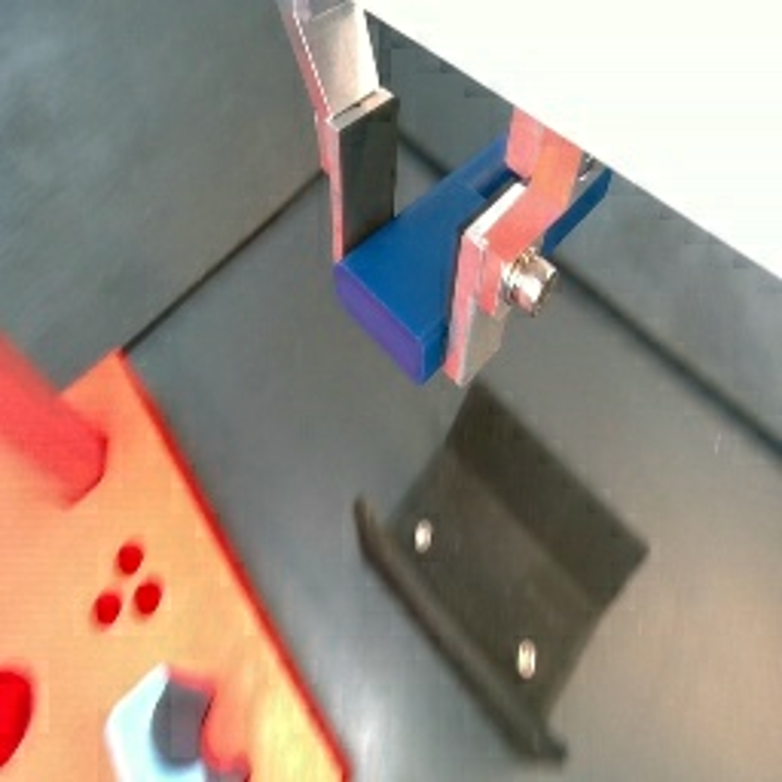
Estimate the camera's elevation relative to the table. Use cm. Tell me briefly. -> It's 29.3 cm up.
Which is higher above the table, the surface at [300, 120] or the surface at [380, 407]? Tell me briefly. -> The surface at [300, 120] is higher.
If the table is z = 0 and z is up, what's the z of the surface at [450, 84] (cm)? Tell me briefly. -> It's 4.1 cm up.
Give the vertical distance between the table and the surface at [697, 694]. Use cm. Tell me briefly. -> Its height is 0.0 cm.
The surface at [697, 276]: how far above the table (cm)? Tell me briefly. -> Its height is 3.8 cm.
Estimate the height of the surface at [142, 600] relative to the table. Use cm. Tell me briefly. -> It's 4.6 cm up.
